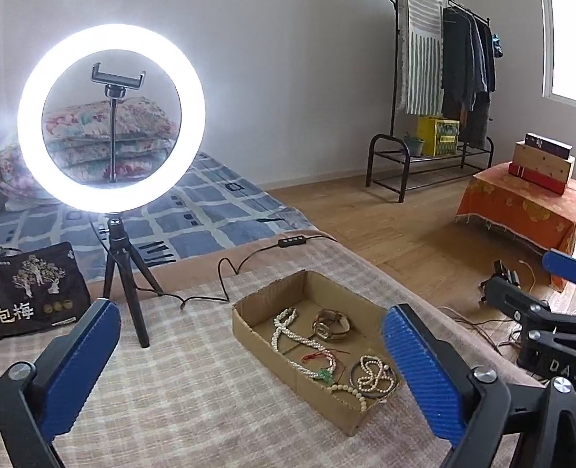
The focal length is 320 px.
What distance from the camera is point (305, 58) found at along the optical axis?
1797 millimetres

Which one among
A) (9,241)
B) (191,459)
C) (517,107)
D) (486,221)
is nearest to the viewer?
(191,459)

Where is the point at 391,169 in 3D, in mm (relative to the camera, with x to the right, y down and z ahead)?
(837, -500, 2468)

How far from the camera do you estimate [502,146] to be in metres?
2.555

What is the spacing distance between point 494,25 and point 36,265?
12.040 ft

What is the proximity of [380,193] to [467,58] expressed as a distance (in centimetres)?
120.5

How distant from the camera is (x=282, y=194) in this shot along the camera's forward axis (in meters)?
2.008

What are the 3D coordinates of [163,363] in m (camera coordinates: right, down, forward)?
(-0.180, 0.198, 0.432)

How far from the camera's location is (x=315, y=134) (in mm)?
2075

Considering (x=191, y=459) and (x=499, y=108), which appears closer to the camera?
(x=191, y=459)

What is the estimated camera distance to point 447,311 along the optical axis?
105.8 cm

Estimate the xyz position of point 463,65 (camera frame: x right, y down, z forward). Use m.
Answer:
(1.292, -1.151, 1.832)

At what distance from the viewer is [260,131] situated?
1.856 m

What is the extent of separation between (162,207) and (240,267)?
1.487 ft

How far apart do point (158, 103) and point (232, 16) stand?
0.638 m

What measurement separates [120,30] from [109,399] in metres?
0.484

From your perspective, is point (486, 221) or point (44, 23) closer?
point (44, 23)

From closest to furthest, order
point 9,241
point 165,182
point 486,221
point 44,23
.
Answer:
point 165,182 < point 9,241 < point 44,23 < point 486,221

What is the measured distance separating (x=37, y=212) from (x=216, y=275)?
0.784 m

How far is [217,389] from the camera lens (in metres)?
0.402

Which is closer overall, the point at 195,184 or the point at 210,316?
the point at 210,316

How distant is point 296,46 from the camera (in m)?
1.731

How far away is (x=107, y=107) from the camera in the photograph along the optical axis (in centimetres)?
99.3
